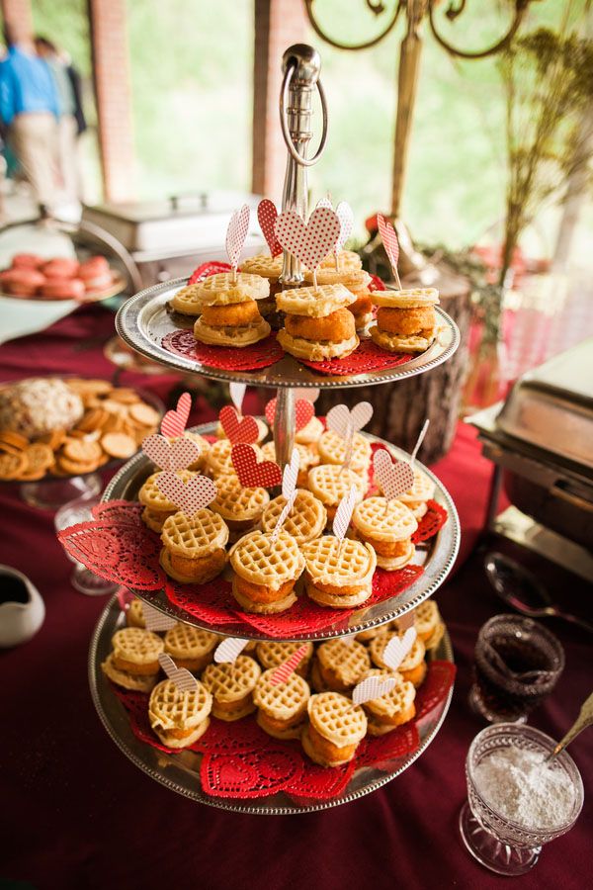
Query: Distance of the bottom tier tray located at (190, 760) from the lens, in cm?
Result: Approx. 66.1 cm
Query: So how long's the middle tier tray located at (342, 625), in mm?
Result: Approx. 299 mm
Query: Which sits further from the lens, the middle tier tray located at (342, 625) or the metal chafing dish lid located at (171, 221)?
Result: The metal chafing dish lid
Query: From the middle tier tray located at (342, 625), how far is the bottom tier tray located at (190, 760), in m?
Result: Approx. 0.201 m
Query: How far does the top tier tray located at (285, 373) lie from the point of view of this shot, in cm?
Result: Approx. 55.3 cm
